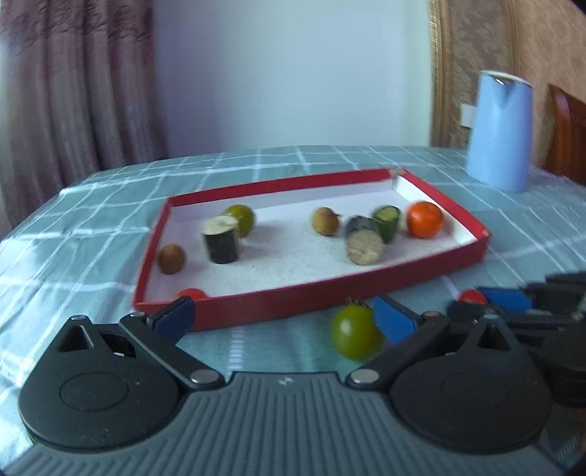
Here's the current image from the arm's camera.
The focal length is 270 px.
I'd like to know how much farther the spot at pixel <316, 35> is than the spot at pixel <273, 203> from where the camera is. 54.1 cm
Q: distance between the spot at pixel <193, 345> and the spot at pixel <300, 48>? 112.1 cm
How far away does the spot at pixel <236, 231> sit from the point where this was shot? 24.2 cm
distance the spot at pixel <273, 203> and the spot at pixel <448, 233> 21.4 cm
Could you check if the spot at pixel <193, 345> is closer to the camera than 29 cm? yes
